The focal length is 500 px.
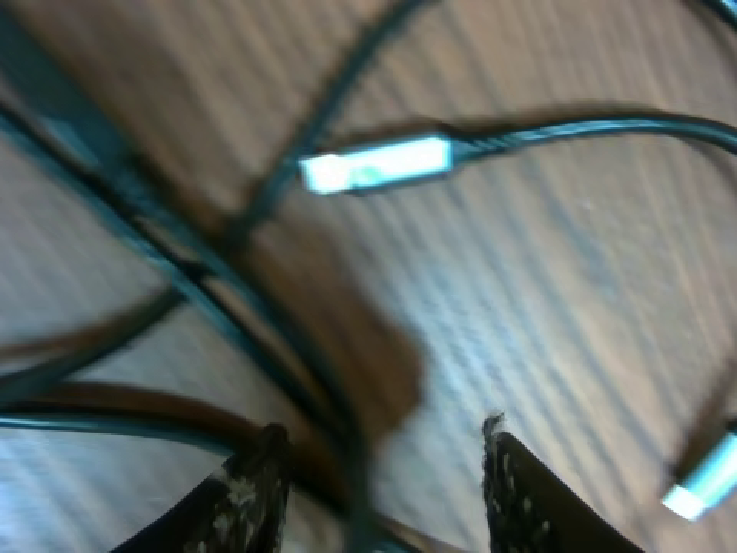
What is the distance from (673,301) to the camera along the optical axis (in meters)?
0.129

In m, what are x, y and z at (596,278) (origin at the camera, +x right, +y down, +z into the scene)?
(0.058, 0.001, 0.123)

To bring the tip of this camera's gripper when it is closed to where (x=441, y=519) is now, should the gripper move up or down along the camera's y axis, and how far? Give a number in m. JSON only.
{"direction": "down", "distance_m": 0.027}

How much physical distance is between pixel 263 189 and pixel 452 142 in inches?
1.62

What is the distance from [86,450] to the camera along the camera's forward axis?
10.3 centimetres

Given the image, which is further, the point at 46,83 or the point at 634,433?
the point at 634,433

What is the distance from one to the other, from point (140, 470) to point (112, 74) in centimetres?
7.9

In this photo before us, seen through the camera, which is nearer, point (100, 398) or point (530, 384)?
point (100, 398)

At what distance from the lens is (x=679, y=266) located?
0.127m

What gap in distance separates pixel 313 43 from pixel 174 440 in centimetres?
8.6

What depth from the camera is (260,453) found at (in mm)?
80

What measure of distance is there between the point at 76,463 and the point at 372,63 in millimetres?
102

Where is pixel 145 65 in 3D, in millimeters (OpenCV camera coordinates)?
(-42, -40, 96)

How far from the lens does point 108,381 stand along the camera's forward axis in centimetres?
10.2

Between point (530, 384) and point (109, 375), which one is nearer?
point (109, 375)

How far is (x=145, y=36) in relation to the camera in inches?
3.75

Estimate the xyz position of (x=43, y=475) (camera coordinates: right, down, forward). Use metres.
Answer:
(-0.065, 0.040, 0.102)

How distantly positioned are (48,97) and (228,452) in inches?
3.03

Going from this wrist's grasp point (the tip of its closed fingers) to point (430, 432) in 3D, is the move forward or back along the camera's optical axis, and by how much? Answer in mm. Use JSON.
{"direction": "forward", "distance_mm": 24}

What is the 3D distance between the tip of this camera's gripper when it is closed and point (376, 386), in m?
0.021

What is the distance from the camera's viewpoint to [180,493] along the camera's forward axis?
0.355ft

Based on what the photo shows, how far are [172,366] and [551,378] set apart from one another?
0.089 metres

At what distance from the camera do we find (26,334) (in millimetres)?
98

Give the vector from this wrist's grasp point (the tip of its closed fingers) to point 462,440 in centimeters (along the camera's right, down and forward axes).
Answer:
(1.9, 0.6, 2.6)

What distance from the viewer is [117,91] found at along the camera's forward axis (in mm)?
96
